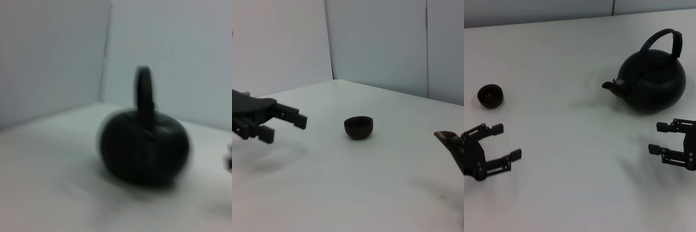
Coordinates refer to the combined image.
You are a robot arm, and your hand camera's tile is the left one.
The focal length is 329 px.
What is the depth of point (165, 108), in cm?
87.0
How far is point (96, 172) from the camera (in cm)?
47.7
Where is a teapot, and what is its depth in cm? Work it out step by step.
Pixel: (144, 146)
Edges: (117, 113), (188, 154)
Size in pixels = √((188 - 117)² + (154 - 113)²) = 82 px
True size ≈ 11.1 cm
Depth = focal length × true size / size in pixels = 329 × 11.1 / 82 = 44.5 cm
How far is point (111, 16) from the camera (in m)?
0.87
